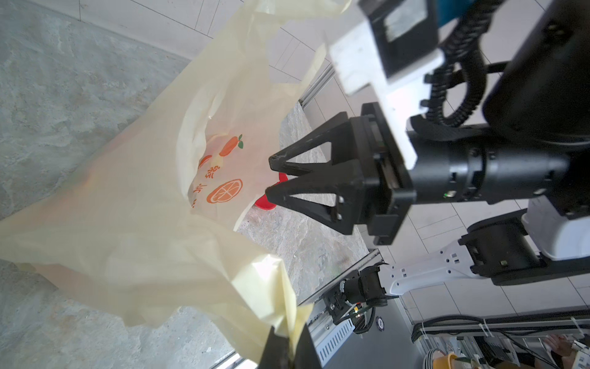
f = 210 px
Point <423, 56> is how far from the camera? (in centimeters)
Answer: 8.8 centimeters
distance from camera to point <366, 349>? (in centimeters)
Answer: 58.3 centimeters
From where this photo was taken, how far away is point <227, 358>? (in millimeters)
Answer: 359 millimeters
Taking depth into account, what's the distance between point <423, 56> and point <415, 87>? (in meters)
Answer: 0.022 meters
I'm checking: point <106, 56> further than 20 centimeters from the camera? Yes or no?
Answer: yes
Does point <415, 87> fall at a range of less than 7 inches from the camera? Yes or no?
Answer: yes
